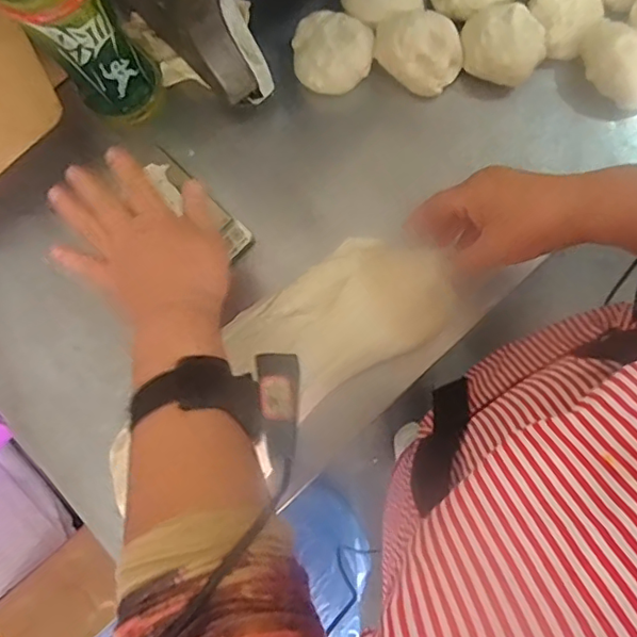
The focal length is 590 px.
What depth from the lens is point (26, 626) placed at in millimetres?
649

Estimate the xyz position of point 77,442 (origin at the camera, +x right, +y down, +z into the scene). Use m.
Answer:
(-0.203, 0.104, 0.519)

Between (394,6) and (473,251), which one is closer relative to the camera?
(473,251)

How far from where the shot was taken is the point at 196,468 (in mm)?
332

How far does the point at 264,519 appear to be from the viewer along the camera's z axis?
1.099 ft

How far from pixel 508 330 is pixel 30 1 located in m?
1.06

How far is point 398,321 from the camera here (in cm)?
47.3

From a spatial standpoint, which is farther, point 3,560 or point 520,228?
point 3,560

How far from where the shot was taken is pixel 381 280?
0.47 metres

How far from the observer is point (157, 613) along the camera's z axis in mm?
287

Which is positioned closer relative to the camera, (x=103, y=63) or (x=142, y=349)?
(x=142, y=349)

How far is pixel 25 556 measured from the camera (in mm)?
689

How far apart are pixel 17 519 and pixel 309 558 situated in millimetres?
389

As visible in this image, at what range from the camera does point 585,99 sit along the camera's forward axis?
0.53m

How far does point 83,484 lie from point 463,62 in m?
0.49

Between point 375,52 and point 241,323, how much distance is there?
10.68 inches

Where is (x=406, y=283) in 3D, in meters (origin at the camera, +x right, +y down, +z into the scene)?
(0.071, -0.028, 0.471)

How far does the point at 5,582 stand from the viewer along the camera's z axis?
0.68m

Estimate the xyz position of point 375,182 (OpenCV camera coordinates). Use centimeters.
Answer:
(6.0, -14.1, 60.8)

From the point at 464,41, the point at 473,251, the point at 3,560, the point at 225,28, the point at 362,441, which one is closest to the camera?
the point at 473,251

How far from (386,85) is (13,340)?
0.41 metres

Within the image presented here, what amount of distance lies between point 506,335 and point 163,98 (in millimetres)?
912

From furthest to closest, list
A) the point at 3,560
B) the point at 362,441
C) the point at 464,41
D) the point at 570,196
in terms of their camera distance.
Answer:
the point at 362,441 > the point at 3,560 > the point at 464,41 > the point at 570,196
